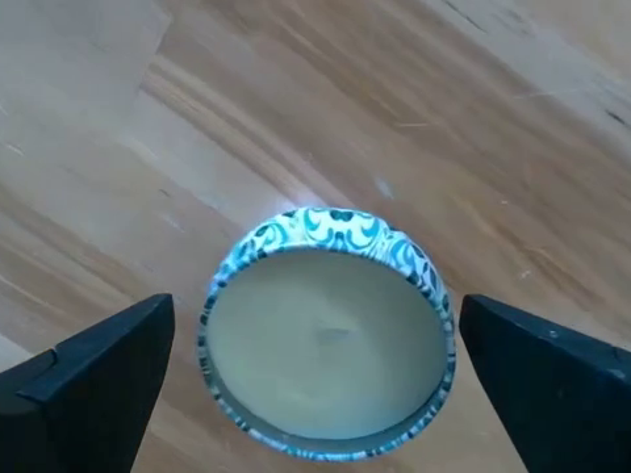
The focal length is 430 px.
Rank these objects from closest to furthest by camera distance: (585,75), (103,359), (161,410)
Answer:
(103,359)
(585,75)
(161,410)

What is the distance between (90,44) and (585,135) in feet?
0.441

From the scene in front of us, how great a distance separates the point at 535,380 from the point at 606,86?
0.246 feet

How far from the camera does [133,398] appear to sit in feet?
0.265

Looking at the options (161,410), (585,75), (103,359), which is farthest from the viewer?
(161,410)

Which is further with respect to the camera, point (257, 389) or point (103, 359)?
point (257, 389)

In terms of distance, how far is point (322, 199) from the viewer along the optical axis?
12.2cm

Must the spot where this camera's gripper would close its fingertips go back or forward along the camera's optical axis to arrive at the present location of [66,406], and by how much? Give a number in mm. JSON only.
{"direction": "back", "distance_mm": 50}

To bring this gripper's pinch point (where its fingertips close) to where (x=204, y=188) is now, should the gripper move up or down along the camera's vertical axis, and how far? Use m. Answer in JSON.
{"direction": "up", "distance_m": 0.033}

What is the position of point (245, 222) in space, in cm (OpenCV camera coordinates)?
(-2.1, -0.4, 12.6)

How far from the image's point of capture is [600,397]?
0.226ft

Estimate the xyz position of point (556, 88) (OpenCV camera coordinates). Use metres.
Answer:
(0.060, -0.037, 0.109)

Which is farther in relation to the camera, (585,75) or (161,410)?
(161,410)

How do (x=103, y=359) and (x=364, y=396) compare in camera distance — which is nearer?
(x=103, y=359)

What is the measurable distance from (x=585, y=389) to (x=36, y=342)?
16.2 cm

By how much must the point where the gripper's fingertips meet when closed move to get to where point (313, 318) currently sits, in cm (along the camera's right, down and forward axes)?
(-0.4, 0.2, -0.1)

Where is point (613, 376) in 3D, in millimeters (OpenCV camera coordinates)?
(45, 21, 68)

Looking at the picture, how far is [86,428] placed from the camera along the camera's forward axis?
0.212 feet

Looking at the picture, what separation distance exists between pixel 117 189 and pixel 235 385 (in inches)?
2.69

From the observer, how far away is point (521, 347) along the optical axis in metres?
0.087

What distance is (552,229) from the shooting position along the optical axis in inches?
4.69

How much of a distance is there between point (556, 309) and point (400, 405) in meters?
0.054

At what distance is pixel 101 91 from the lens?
0.387ft

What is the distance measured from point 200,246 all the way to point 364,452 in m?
0.074

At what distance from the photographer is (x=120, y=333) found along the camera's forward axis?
0.254 feet

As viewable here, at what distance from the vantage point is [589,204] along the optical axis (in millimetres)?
116

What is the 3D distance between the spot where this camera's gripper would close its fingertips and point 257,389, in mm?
31
